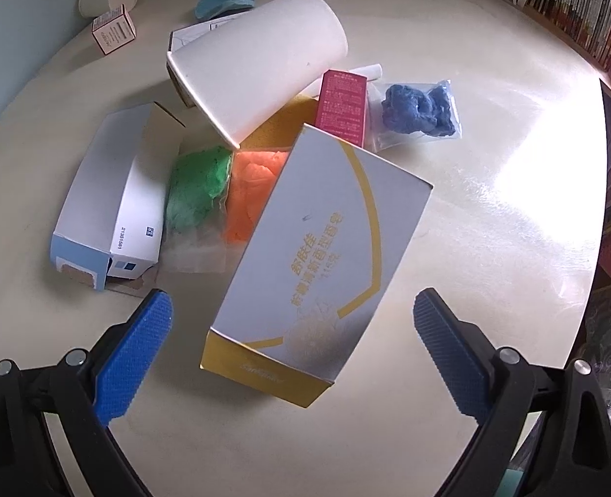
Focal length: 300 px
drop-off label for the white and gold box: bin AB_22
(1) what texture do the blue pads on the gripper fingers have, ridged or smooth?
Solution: ridged
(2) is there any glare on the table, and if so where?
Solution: yes, on the right side
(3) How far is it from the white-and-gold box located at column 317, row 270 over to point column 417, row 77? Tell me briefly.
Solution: roughly 216 mm
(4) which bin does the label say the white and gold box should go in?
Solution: bin AB_22
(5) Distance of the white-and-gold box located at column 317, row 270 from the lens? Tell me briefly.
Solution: 121 mm, roughly.
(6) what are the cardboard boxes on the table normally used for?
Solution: they're used for packaging and holding products.
